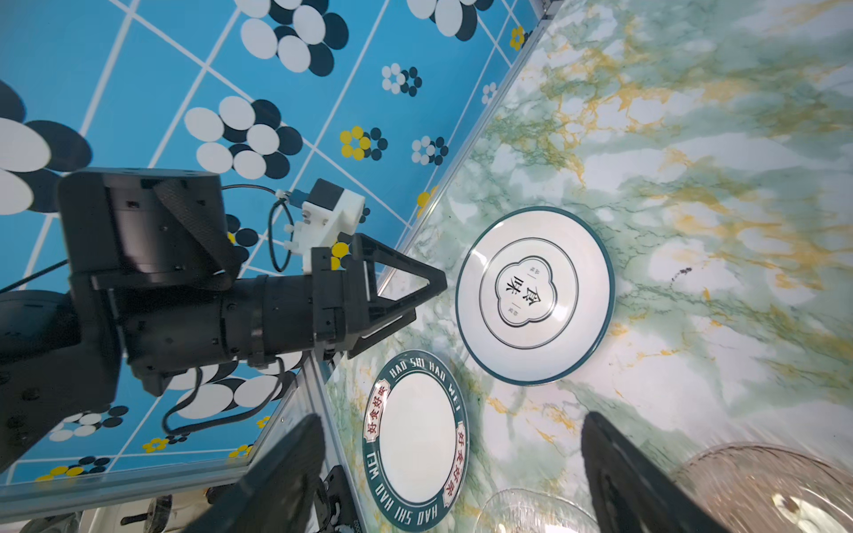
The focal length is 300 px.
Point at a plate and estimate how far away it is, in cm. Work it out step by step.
Location: (534, 285)
Edge pixels: (535, 207), (535, 384)
Apparent span = 384 - 207 = 177 px
Real span ~ 17.7 cm
Distance from the camera = focal length * real span / apparent span = 300 * 17.7 / 177 = 30.0 cm
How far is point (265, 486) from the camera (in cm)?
6.4
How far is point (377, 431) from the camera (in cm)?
41.1
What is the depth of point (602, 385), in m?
0.266
